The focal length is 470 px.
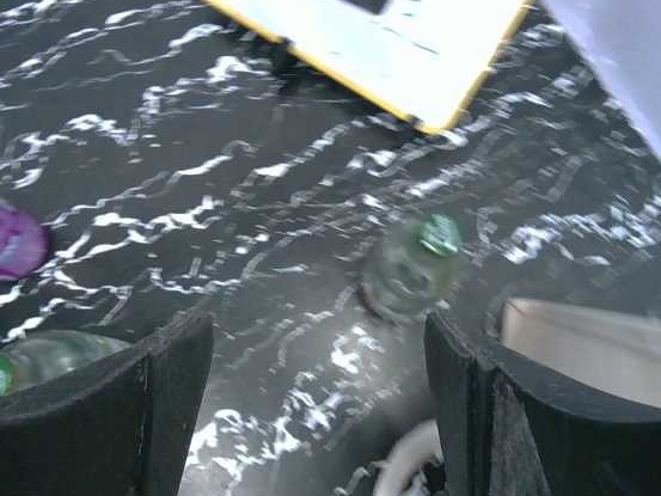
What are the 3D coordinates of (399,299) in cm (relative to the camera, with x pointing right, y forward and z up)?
(4.9, 33.3, -3.7)

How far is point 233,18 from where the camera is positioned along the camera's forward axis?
511 mm

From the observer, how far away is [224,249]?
440 millimetres

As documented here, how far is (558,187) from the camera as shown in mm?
463

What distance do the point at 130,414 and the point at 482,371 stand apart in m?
0.070

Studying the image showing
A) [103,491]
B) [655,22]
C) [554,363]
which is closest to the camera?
[103,491]

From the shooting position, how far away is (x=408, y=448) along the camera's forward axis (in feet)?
1.287

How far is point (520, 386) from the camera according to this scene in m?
0.083

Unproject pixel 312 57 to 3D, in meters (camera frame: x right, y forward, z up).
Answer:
(-0.017, 0.464, 0.184)

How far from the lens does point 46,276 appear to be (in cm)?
43.0

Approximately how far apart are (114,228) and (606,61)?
0.531 meters

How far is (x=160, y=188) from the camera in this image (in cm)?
45.6

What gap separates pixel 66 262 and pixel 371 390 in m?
0.300

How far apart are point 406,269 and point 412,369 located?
0.481ft

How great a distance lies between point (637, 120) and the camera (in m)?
0.483

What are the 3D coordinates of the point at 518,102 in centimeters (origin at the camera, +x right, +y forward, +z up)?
(19.6, 48.9, 15.2)

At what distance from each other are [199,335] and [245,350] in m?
0.286

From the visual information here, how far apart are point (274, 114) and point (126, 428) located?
426 mm

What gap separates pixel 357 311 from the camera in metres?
0.426

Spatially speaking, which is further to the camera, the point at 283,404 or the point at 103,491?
the point at 283,404

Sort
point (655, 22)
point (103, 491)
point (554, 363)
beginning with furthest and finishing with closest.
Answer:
point (655, 22), point (554, 363), point (103, 491)

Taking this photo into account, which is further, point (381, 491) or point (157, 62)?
point (157, 62)

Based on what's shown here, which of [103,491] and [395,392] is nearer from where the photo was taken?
[103,491]
